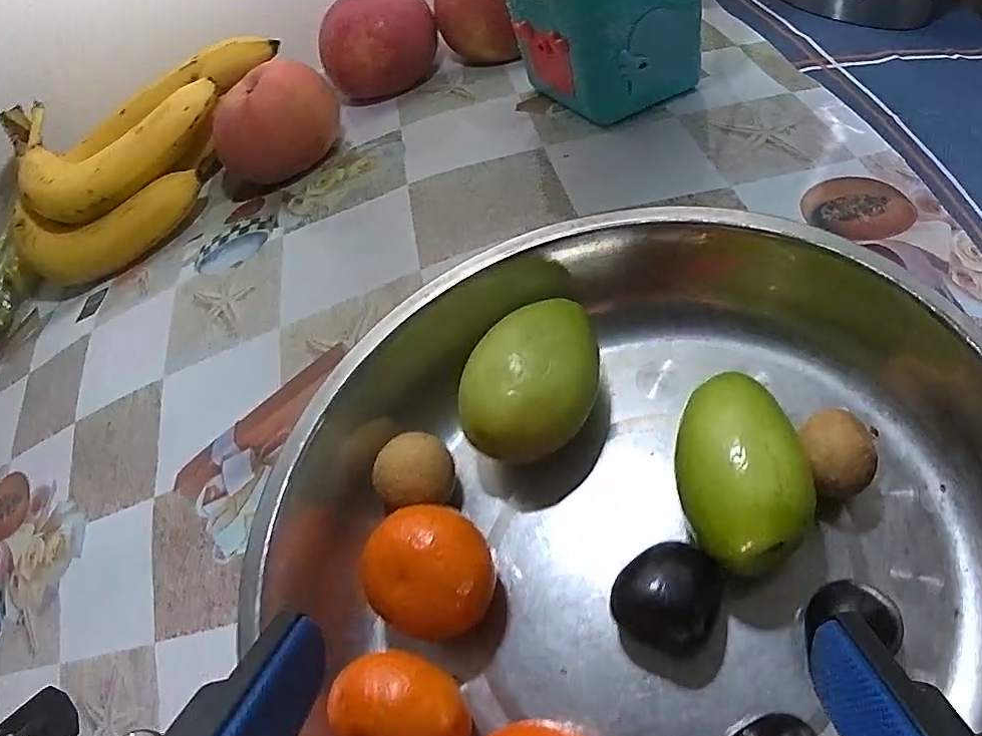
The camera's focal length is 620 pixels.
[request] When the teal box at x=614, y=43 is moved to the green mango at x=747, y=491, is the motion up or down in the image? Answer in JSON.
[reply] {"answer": "down"}
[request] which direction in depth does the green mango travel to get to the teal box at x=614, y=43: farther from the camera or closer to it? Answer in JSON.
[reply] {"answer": "farther"}
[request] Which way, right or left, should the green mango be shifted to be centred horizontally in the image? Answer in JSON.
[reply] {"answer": "left"}
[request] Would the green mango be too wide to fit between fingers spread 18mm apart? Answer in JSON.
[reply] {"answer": true}
